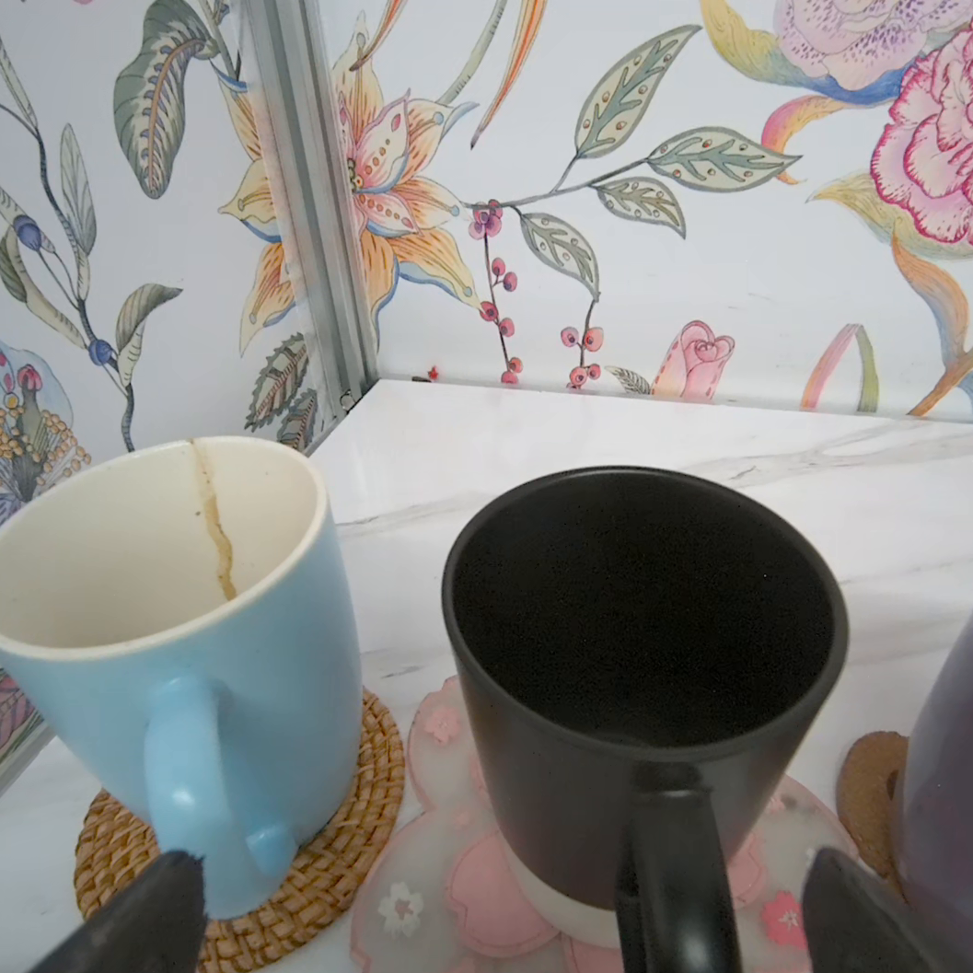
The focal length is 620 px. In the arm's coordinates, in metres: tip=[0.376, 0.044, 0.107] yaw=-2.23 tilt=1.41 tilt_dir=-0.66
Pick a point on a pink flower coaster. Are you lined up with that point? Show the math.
Pink flower coaster: at (469, 910)
Going straight down, the gripper lands: below the image
Offset right in the image ≈ -0.014 m
Offset up in the image ≈ 0.043 m
Image right, in the arm's axes = (cos(yaw), sin(yaw)) = (cos(-2.23), sin(-2.23)) = (-0.612, -0.790)
Image up, in the arm's axes = (-sin(yaw), cos(yaw)) = (0.790, -0.612)
Move = offset right · image right + offset up · image up = -0.014 · (-0.612, -0.790) + 0.043 · (0.790, -0.612) = (0.043, -0.015) m
Goal = tip + move = (0.376, 0.044) + (0.043, -0.015) = (0.419, 0.029) m
Length of the move = √(0.043² + (-0.015)²) = 0.046 m
Lined up (within 0.02 m)? 0.046 ≥ 0.02, so no
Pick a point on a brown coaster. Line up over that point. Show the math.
Brown coaster: at (868, 794)
Going straight down, the gripper lands: below the image
Offset right in the image ≈ 0.118 m
Offset up in the image ≈ 0.071 m
Image right, in the arm's axes = (cos(yaw), sin(yaw)) = (cos(-2.23), sin(-2.23)) = (-0.612, -0.790)
Image up, in the arm's axes = (-sin(yaw), cos(yaw)) = (0.790, -0.612)
Move = offset right · image right + offset up · image up = 0.118 · (-0.612, -0.790) + 0.071 · (0.790, -0.612) = (-0.016, -0.137) m
Goal = tip + move = (0.376, 0.044) + (-0.016, -0.137) = (0.360, -0.093) m
Length of the move = √((-0.016)² + (-0.137)²) = 0.138 m
Lined up before moving (within 0.02 m)? 0.138 ≥ 0.02, so no
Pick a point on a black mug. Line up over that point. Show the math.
Black mug: at (584, 745)
Going straight down, the gripper lands: below the image
Offset right in the image ≈ 0.015 m
Offset up in the image ≈ 0.018 m
Image right, in the arm's axes = (cos(yaw), sin(yaw)) = (cos(-2.23), sin(-2.23)) = (-0.612, -0.790)
Image up, in the arm's axes = (-sin(yaw), cos(yaw)) = (0.790, -0.612)
Move = offset right · image right + offset up · image up = 0.015 · (-0.612, -0.790) + 0.018 · (0.790, -0.612) = (0.005, -0.023) m
Goal = tip + move = (0.376, 0.044) + (0.005, -0.023) = (0.381, 0.021) m
Length of the move = √(0.005² + (-0.023)²) = 0.024 m
Lined up before moving (within 0.02 m)? 0.024 ≥ 0.02, so no
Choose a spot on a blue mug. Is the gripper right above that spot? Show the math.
Blue mug: at (221, 651)
Going straight down, the gripper lands: below the image
Offset right in the image ≈ -0.059 m
Offset up in the image ≈ 0.049 m
Image right, in the arm's axes = (cos(yaw), sin(yaw)) = (cos(-2.23), sin(-2.23)) = (-0.612, -0.790)
Image up, in the arm's axes = (-sin(yaw), cos(yaw)) = (0.790, -0.612)
Move = offset right · image right + offset up · image up = -0.059 · (-0.612, -0.790) + 0.049 · (0.790, -0.612) = (0.075, 0.017) m
Goal = tip + move = (0.376, 0.044) + (0.075, 0.017) = (0.451, 0.061) m
Length of the move = √(0.075² + 0.017²) = 0.077 m
Lined up (within 0.02 m)? 0.077 ≥ 0.02, so no
